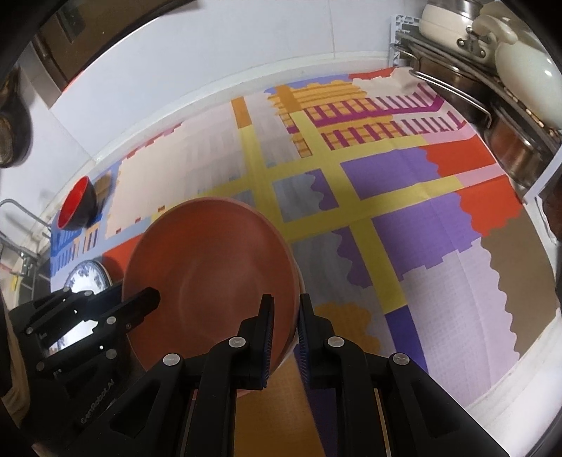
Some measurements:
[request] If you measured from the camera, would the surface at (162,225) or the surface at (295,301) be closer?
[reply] Between the surface at (162,225) and the surface at (295,301), the one that comes first in depth is the surface at (295,301).
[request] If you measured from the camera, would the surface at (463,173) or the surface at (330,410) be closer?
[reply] Between the surface at (463,173) and the surface at (330,410), the one that comes first in depth is the surface at (330,410).
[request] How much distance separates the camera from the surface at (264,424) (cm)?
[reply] From the viewpoint of this photo, the surface at (264,424) is 14.1 centimeters away.
